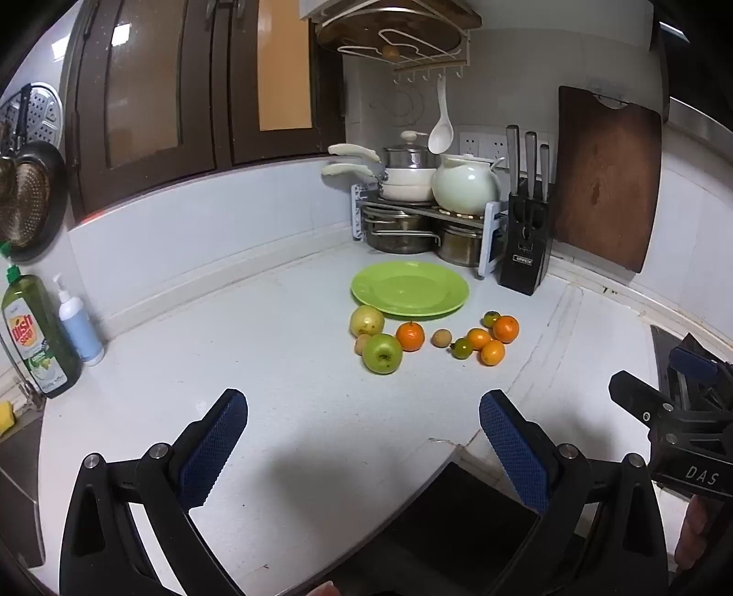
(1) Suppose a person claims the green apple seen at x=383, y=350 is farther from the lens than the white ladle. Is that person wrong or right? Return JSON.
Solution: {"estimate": "wrong"}
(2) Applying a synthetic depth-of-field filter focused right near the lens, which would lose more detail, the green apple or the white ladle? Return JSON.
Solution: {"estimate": "the white ladle"}
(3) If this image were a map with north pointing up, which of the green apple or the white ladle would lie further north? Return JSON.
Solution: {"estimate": "the white ladle"}
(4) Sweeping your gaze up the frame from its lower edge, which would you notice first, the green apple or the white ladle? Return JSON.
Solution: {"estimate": "the green apple"}
